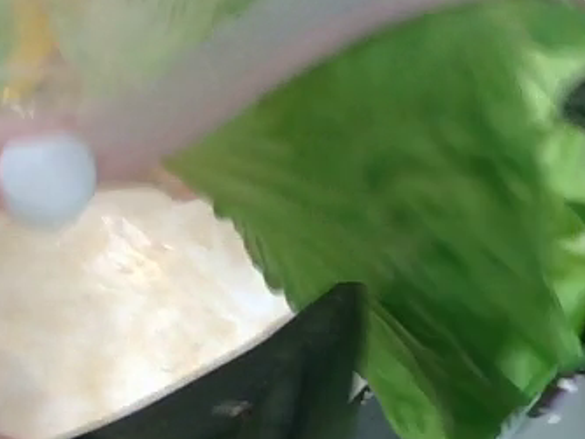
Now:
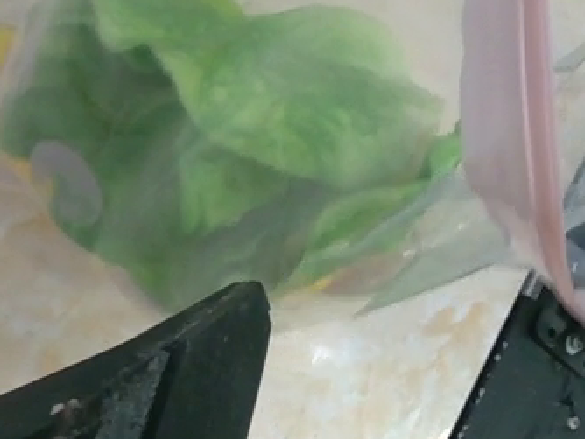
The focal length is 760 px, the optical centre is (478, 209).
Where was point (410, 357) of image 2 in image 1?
hidden
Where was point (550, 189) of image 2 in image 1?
moved
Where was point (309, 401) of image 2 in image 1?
[207, 340]
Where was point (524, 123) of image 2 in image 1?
moved
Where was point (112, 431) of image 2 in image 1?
on the gripper
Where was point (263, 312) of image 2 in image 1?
on the gripper
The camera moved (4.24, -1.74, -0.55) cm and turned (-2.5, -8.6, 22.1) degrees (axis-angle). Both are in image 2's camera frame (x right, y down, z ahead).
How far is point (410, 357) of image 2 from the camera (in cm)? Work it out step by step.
Match in image 1: hidden, so can't triangulate
Depth ≈ 44.7 cm
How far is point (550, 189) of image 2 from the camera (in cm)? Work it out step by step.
Match in image 1: it moved, so can't triangulate
Depth ≈ 14.7 cm
